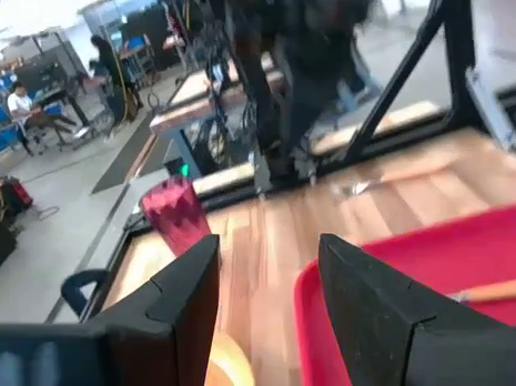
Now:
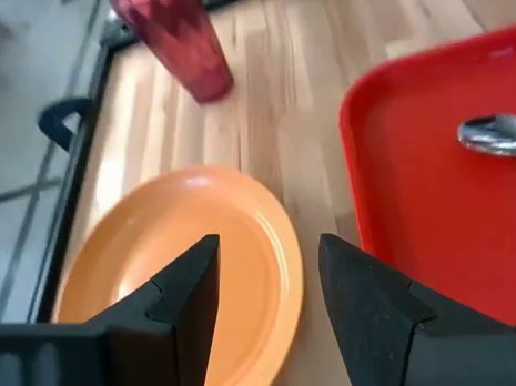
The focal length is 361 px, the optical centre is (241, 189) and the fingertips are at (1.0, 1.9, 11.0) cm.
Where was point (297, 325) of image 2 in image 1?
out of view
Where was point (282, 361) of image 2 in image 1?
out of view
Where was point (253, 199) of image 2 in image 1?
[224, 352]
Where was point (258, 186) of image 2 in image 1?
[230, 342]
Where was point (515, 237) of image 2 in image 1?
out of view
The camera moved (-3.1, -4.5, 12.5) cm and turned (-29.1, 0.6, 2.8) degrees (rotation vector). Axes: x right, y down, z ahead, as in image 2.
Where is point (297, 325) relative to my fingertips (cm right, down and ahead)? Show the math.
In image 1: out of view, so can't triangulate
Depth: about 26.3 cm
Right of the camera: about 4.2 cm
Down from the camera: about 10.0 cm
Offset = (right, down, depth) - fingertips = (4.2, 10.0, 26.3) - (1.0, 1.9, 11.0) = (3.2, 8.1, 15.3) cm
Would closing now pinch that exact spot? no
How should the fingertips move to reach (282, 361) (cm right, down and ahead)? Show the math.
In image 1: out of view, so can't triangulate
Depth: about 25.4 cm
Right of the camera = (x - centre x) * depth / focal length = (282 - 241) * 25.4 / 361 = 2.9 cm
Down from the camera = (y - centre y) * depth / focal length = (361 - 189) * 25.4 / 361 = 12.1 cm
Offset = (right, down, depth) - fingertips = (2.9, 12.1, 25.4) - (1.0, 1.9, 11.0) = (1.9, 10.2, 14.4) cm
Would closing now pinch that exact spot? no
